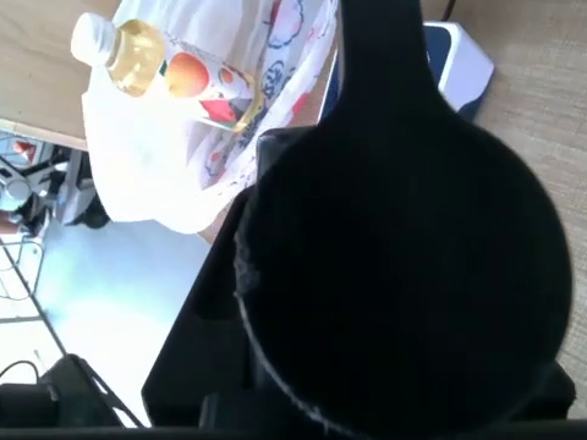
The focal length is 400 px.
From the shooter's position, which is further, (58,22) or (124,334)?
(124,334)

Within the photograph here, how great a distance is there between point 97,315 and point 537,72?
244.9cm

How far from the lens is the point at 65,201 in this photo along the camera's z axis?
2.112 m

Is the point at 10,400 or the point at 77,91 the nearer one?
the point at 10,400

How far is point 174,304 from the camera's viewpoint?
1.786m

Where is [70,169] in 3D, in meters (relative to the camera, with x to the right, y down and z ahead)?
(-1.161, -0.265, 2.057)

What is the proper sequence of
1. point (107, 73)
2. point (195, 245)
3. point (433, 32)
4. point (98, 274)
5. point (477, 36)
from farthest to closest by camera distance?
point (98, 274), point (195, 245), point (107, 73), point (477, 36), point (433, 32)

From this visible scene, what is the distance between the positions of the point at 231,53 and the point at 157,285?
5.366 feet

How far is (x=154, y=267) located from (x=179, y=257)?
0.663ft

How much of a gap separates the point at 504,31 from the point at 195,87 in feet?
0.863

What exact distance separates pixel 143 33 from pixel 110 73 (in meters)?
0.046

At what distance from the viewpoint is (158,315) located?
1.852 m

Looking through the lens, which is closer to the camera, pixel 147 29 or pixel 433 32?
pixel 433 32

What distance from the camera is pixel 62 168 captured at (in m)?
2.089

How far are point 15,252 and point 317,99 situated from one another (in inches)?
136.62

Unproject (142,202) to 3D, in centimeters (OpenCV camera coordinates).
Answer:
(-15.4, -1.8, 40.7)

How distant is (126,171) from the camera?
0.424 metres

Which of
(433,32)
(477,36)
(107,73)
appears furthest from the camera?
(107,73)

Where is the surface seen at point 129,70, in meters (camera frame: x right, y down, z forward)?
(-0.143, -0.131, 0.345)

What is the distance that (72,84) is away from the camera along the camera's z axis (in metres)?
0.709

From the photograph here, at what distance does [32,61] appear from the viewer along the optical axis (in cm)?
65.7

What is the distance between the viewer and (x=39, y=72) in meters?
0.669

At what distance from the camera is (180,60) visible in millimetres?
360
